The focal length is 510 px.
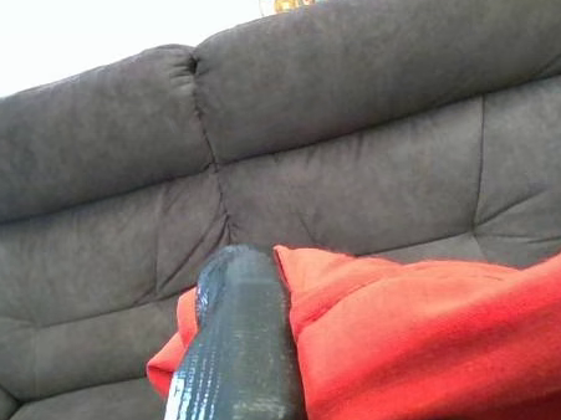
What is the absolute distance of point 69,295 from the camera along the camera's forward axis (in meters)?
0.847

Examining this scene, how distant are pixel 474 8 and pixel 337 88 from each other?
212mm

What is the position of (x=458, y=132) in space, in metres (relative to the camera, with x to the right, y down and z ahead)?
(0.263, -0.114, 0.768)

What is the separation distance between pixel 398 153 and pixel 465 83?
135 mm

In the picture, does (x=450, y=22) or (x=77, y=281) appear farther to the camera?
(x=77, y=281)

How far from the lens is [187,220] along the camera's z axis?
84.1 centimetres

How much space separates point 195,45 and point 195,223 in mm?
293

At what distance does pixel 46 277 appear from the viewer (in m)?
0.851

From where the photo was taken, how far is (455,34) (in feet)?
2.387

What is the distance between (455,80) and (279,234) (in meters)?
0.346

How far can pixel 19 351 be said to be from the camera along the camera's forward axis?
2.813 ft

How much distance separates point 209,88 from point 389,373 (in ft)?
2.568

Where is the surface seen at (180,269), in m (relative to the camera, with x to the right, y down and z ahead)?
(-0.167, 0.100, 0.839)

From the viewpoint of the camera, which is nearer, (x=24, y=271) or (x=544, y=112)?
(x=544, y=112)

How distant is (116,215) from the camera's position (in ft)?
2.793

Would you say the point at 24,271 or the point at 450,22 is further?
the point at 24,271

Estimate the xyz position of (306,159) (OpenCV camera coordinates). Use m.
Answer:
(0.041, -0.078, 0.803)

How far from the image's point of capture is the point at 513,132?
0.751m

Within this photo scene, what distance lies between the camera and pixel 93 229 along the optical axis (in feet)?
2.792

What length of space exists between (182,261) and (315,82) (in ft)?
1.175

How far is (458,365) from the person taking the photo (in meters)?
0.056
